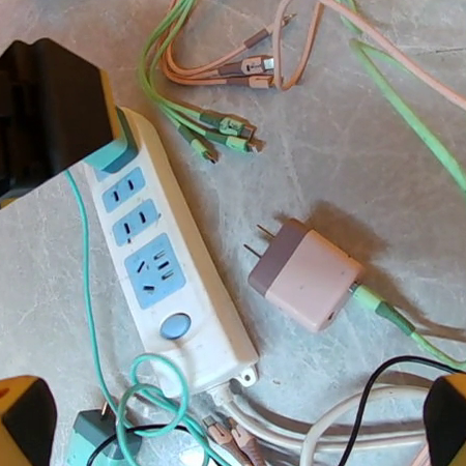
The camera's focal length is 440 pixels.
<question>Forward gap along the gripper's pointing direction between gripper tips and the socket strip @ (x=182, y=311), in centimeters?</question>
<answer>10.7 centimeters</answer>
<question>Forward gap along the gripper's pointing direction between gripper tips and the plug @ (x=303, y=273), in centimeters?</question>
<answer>10.3 centimeters</answer>
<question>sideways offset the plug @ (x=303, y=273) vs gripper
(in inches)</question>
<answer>Right 1.2 inches</answer>
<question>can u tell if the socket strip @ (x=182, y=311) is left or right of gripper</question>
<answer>Left</answer>
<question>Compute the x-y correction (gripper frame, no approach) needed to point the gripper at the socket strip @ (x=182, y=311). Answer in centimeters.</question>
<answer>Left 3.1 centimeters, then down 8.1 centimeters</answer>
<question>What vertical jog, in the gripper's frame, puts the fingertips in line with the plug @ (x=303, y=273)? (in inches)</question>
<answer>Down 2.0 inches</answer>
